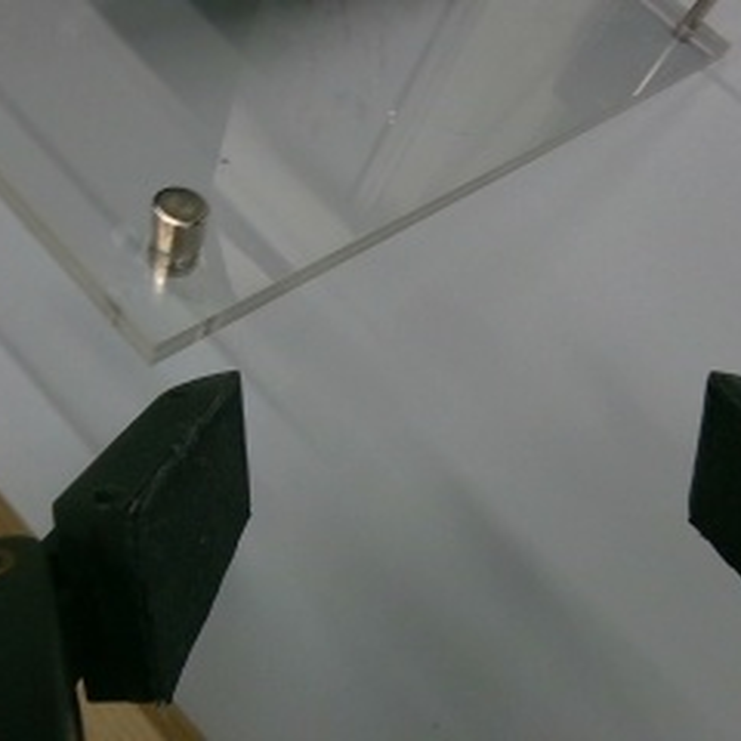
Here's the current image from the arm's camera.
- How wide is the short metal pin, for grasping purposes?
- 11 mm or so.
